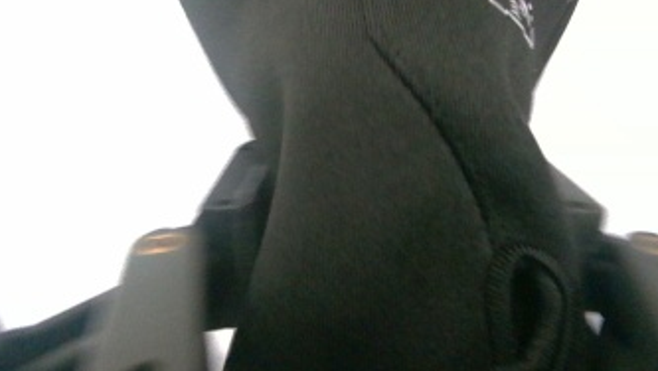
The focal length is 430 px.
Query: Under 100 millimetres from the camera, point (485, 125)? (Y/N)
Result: Y
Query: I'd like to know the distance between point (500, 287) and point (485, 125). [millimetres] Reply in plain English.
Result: It's about 27 millimetres.
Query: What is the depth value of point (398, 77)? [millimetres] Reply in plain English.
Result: That's 73 millimetres.
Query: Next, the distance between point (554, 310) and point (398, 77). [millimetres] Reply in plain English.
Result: Around 45 millimetres, point to point.
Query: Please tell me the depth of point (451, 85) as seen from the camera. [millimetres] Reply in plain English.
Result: Maybe 72 millimetres.
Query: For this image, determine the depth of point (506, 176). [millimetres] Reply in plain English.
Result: The depth is 69 millimetres.
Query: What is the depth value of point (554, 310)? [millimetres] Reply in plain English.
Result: Roughly 63 millimetres.
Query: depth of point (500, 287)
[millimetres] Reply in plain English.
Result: Maybe 64 millimetres.
